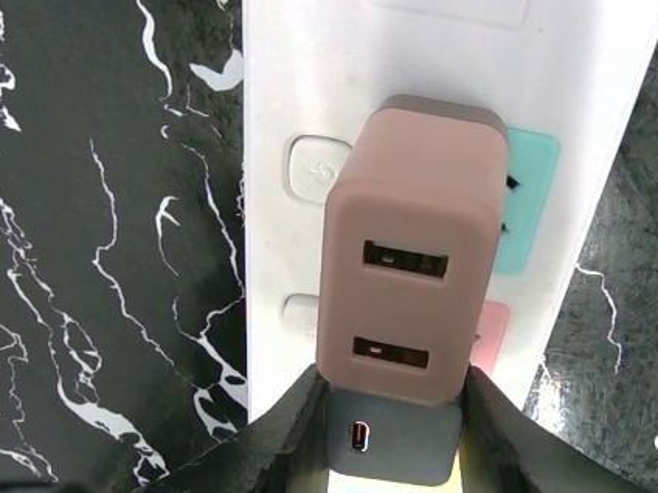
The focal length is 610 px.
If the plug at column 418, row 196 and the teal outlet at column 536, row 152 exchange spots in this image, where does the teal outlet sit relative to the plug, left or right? Left.
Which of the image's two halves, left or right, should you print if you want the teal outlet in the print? Right.
